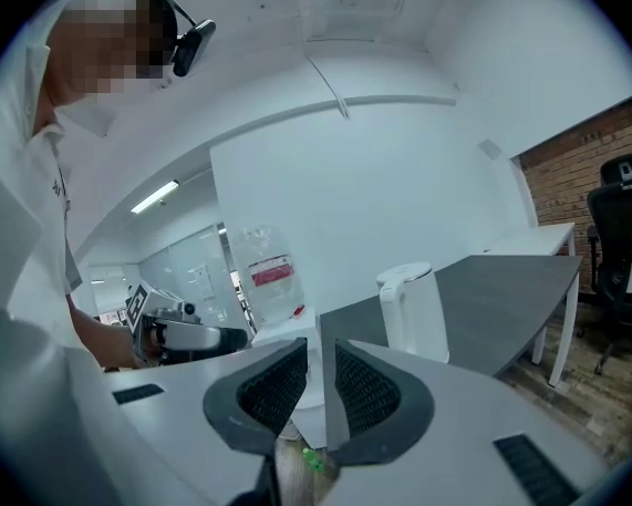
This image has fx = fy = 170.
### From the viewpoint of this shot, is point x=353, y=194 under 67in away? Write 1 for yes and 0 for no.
1

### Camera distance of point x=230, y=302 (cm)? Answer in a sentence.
Seen from the camera, point x=230, y=302 lies at a depth of 296.7cm.

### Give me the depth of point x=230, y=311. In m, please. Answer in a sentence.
Point x=230, y=311 lies at roughly 2.965m from the camera.

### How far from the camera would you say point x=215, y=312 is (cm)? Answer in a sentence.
Point x=215, y=312 lies at roughly 296.9cm from the camera.

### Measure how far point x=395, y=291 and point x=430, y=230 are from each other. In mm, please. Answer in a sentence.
Measured point to point, point x=395, y=291 and point x=430, y=230 are 990mm apart.

